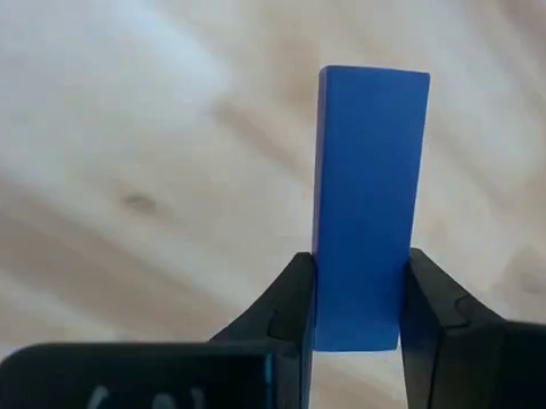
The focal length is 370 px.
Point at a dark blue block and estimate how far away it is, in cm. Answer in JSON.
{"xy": [370, 205], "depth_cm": 9.0}
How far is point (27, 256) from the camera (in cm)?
15.3
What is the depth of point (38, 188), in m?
0.149
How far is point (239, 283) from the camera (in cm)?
18.8
